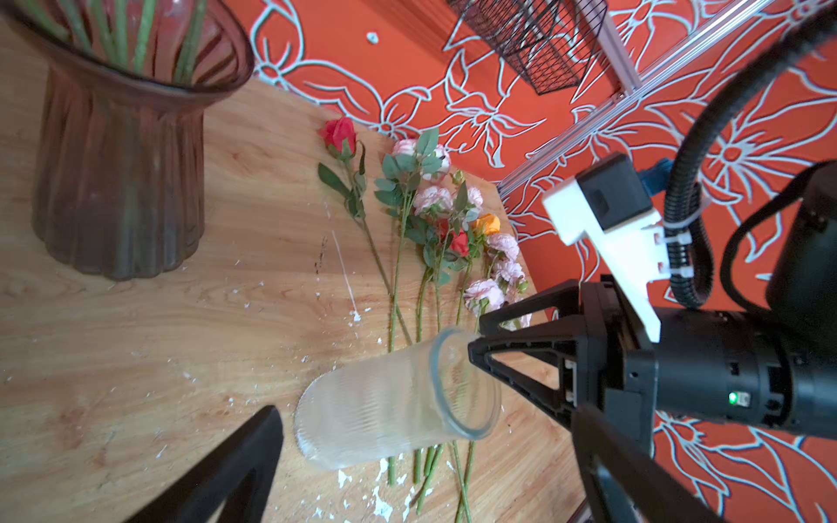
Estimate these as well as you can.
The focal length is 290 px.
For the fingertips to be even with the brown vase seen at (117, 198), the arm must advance 12.4 centimeters.
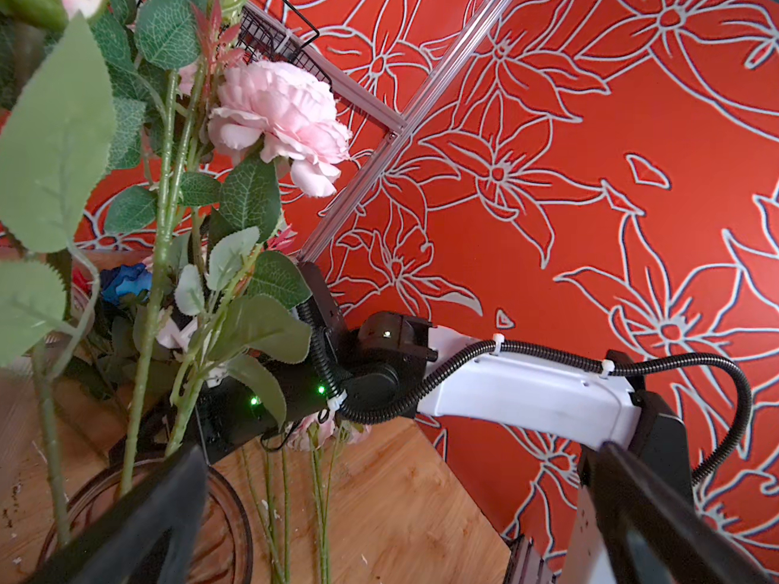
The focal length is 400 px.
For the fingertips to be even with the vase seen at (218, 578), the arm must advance 5.5 centimeters.
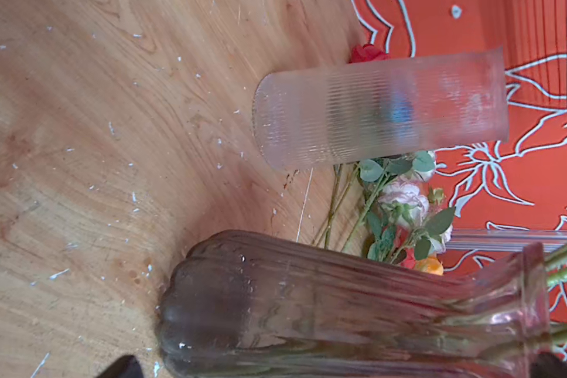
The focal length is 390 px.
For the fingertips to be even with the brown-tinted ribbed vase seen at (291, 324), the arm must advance 9.0 centimeters.
